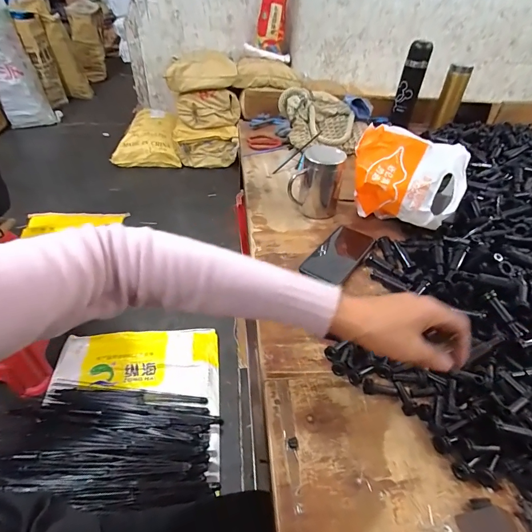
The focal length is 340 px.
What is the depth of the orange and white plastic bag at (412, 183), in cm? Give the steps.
Edges: (354, 177), (466, 177)
True span ≈ 20.9 cm
Span in pixels = 466 - 354 = 112 px
Depth = focal length * true span / span in pixels = 340 * 20.9 / 112 = 63.4 cm
